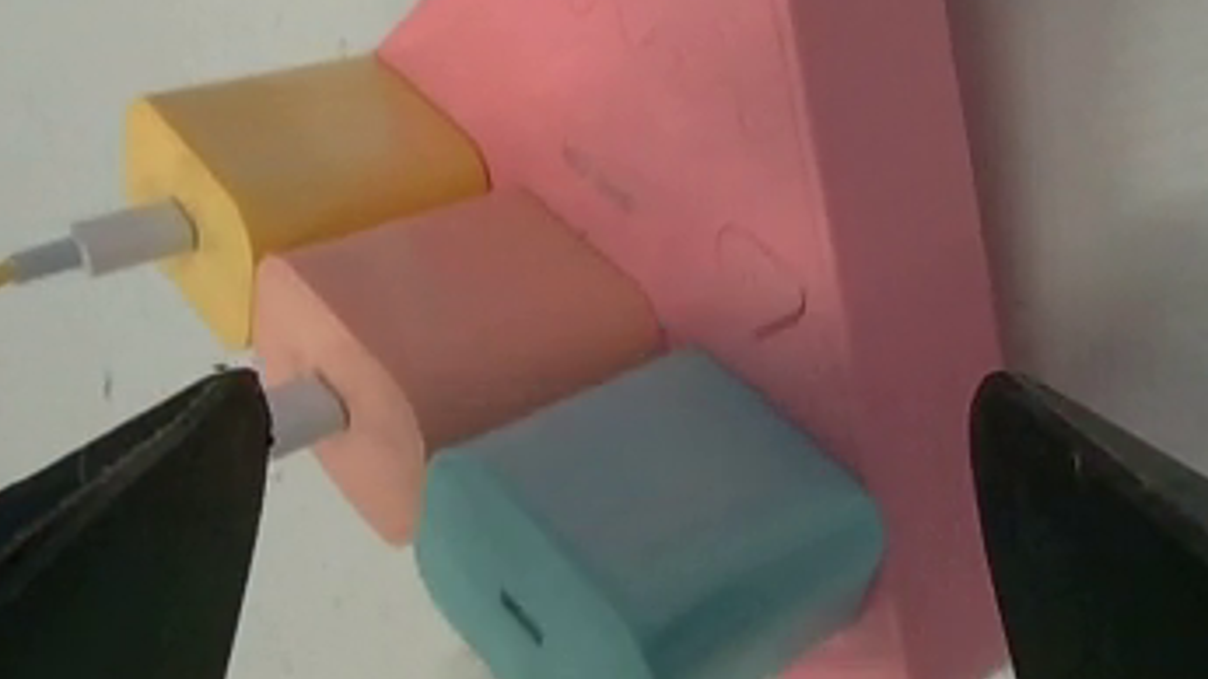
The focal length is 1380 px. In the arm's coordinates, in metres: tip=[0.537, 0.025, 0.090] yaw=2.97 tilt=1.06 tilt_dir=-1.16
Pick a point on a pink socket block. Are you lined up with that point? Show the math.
Pink socket block: pixel (691, 43)
Where the gripper would land if lowered vertically: (784, 373)
Error right in the image ≈ -0.011 m
Error up in the image ≈ 0.041 m
Image right, in the arm's axes = (cos(yaw), sin(yaw)) = (cos(2.97), sin(2.97)) = (-0.985, 0.171)
Image up, in the arm's axes = (-sin(yaw), cos(yaw)) = (-0.171, -0.985)
Move = error right × image right + error up × image up = -0.011 × (-0.985, 0.171) + 0.041 × (-0.171, -0.985) = (0.004, -0.042) m
Target = tip + move = (0.537, 0.025) + (0.004, -0.042) = (0.541, -0.017) m
Distance to move = √(0.004² + (-0.042)²) = 0.042 m
Lined up (within 0.02 m)? 0.042 ≥ 0.02, so no
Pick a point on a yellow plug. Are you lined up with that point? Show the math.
Yellow plug: pixel (278, 162)
Where the gripper would land if lowered vertically: (784, 373)
Error right in the image ≈ -0.069 m
Error up in the image ≈ 0.026 m
Image right, in the arm's axes = (cos(yaw), sin(yaw)) = (cos(2.97), sin(2.97)) = (-0.985, 0.171)
Image up, in the arm's axes = (-sin(yaw), cos(yaw)) = (-0.171, -0.985)
Move = error right × image right + error up × image up = -0.069 × (-0.985, 0.171) + 0.026 × (-0.171, -0.985) = (0.064, -0.037) m
Target = tip + move = (0.537, 0.025) + (0.064, -0.037) = (0.601, -0.012) m
Distance to move = √(0.064² + (-0.037)²) = 0.074 m
Lined up (within 0.02 m)? 0.074 ≥ 0.02, so no
